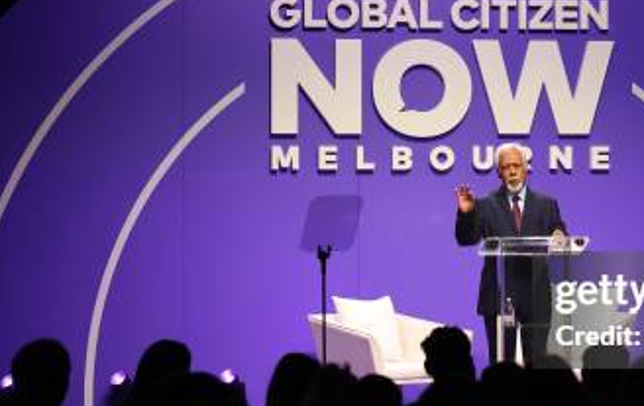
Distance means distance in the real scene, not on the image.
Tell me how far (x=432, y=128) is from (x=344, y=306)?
1.37 metres

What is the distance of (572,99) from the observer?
8867 millimetres

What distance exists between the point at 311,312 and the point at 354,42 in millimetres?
1807

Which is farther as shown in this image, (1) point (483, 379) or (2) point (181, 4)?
(2) point (181, 4)

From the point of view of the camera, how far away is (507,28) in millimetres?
8908

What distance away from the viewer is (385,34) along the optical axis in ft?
29.3

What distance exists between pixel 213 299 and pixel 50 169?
135cm

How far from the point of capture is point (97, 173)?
8.92m

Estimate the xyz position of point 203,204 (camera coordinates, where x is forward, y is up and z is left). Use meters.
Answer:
(8.89, -0.01, 0.77)

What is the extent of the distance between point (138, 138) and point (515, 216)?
265cm

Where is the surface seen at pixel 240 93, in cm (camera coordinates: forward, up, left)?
(892, 72, 54)

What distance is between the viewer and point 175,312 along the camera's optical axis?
8851 millimetres

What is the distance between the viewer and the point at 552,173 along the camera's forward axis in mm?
8876

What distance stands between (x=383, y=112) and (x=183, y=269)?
1.67 meters

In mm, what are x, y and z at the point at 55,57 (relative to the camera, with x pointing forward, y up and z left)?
(8933, 950, 1733)

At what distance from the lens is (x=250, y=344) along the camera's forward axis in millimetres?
8833

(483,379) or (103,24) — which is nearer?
(483,379)

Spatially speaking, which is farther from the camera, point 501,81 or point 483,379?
point 501,81

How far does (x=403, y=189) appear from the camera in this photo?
8898 millimetres

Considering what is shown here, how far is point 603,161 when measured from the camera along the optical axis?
887cm

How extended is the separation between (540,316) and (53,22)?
13.4ft
